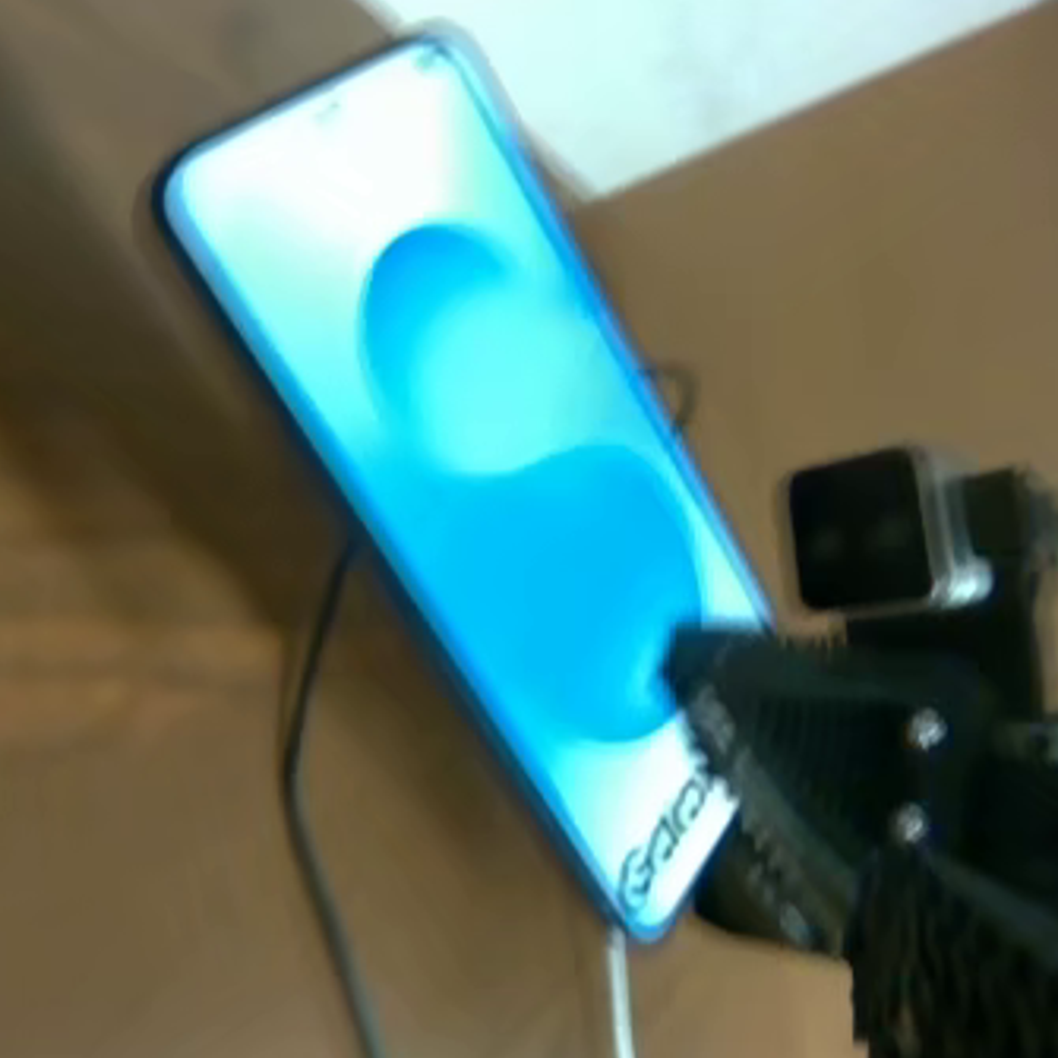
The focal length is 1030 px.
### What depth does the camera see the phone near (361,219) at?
16.2 cm

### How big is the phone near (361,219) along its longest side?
15.7 cm

